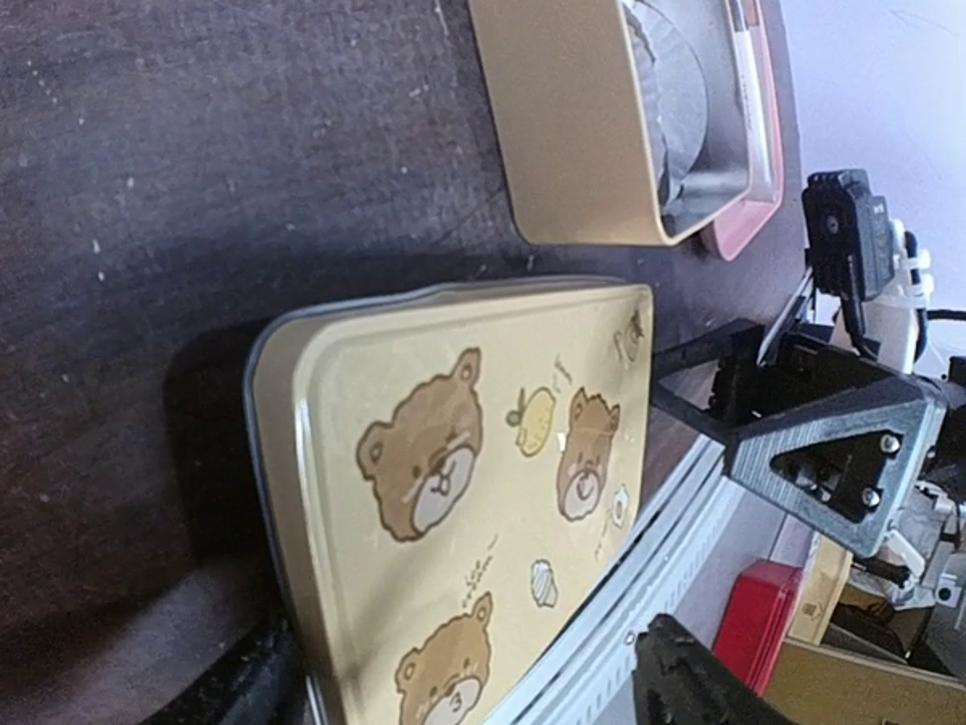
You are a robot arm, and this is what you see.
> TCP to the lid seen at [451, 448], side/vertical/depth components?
left by 0cm / up by 3cm / forward by 3cm
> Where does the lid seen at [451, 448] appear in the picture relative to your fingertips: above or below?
above
